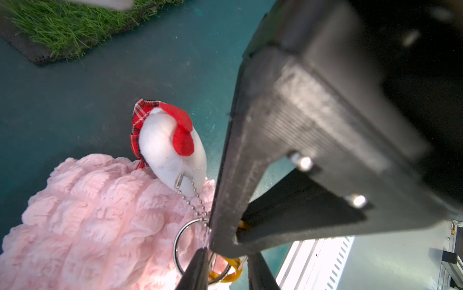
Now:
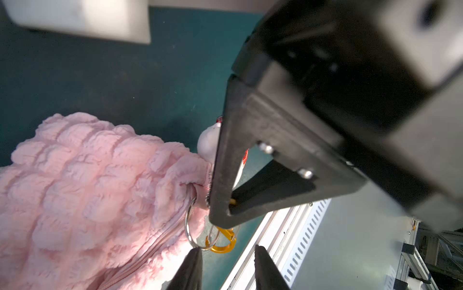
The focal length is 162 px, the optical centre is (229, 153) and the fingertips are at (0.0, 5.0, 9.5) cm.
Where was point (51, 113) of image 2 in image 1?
[63, 156]
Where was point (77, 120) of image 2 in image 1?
[91, 163]
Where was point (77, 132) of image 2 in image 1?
[92, 181]
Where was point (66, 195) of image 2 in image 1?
[87, 262]
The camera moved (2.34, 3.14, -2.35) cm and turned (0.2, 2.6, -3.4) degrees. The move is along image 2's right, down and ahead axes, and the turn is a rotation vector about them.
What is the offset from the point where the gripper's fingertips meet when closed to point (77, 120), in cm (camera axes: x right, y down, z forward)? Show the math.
In image 1: (91, 163)
Lens distortion: small
With the camera's turn undone = (91, 163) rotated by (-0.2, -2.6, 3.4) degrees = (77, 155)
Disparity in y = 155 - 120 = 35 px
Pixels from centre = 155 - 153 = 2 px
Depth = (focal length · move down - pixels from centre · move ahead) / disparity = (162 · 3.14 - 2 · (-2.35)) / 35 = (508.68 - (-4.7)) / 35 = 513.38 / 35 = 14.7 cm
Right of the camera = (x - centre x) · depth / focal length = (77 - 229) · 14.7 / 162 = -13.8 cm
Down from the camera = (y - centre y) · depth / focal length = (120 - 153) · 14.7 / 162 = -3.0 cm
Offset = (right, down, depth) - fingertips = (-13.8, -3.0, 14.7) - (0.0, 5.0, 9.5) = (-13.8, -8.0, 5.2) cm
Between the fingers? no
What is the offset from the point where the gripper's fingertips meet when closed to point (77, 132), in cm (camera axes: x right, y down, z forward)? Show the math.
In image 1: (92, 181)
Lens distortion: small
With the camera's turn undone = (92, 181) rotated by (-0.2, -2.6, 3.4) degrees = (77, 174)
Disparity in y = 174 - 132 = 42 px
Pixels from centre = 174 - 153 = 21 px
Depth = (focal length · move down - pixels from centre · move ahead) / disparity = (162 · 3.14 - 21 · (-2.35)) / 42 = (508.68 - (-49.35)) / 42 = 558.03 / 42 = 13.3 cm
Right of the camera = (x - centre x) · depth / focal length = (77 - 229) · 13.3 / 162 = -12.5 cm
Down from the camera = (y - centre y) · depth / focal length = (132 - 153) · 13.3 / 162 = -1.7 cm
Offset = (right, down, depth) - fingertips = (-12.5, -1.7, 13.3) - (0.0, 5.0, 9.5) = (-12.5, -6.7, 3.8) cm
Between the fingers? no
